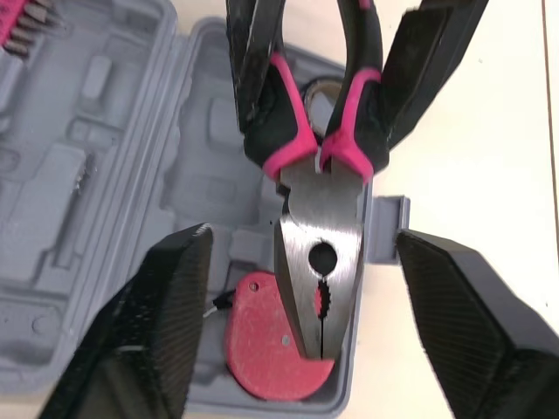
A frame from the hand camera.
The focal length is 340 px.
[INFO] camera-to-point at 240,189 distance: 18.9 centimeters
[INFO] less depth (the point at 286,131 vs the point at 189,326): the point at 189,326
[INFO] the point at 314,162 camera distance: 10.4 centimeters
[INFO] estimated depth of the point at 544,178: 28.8 centimeters
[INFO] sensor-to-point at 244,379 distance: 15.5 centimeters
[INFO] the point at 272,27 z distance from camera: 9.0 centimeters
